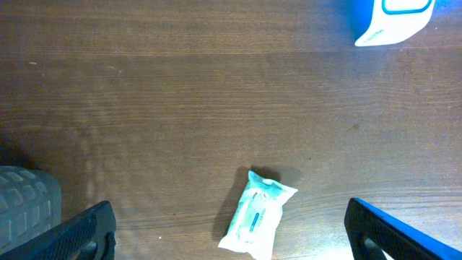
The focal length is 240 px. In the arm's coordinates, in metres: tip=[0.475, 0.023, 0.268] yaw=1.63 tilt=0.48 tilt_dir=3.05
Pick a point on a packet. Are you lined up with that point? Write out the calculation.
Packet: pixel (249, 237)
Going straight down, the gripper lands at: (217, 154)
Gap right in the picture ~ 0.048 m
Gap up in the picture ~ -0.122 m
Picture right, in the arm's axes = (cos(yaw), sin(yaw)) = (cos(1.63), sin(1.63)) = (-0.059, 0.998)
Picture up, in the arm's axes = (-sin(yaw), cos(yaw)) = (-0.998, -0.059)
Move = gap right * picture right + gap up * picture up = 0.048 * (-0.059, 0.998) + (-0.122) * (-0.998, -0.059) = (0.119, 0.055) m
Target = tip + move = (0.475, 0.023) + (0.119, 0.055) = (0.594, 0.078) m
Distance to move = sqrt(0.119**2 + 0.055**2) = 0.131 m
Lined up (within 0.02 m)? 0.131 >= 0.02, so no
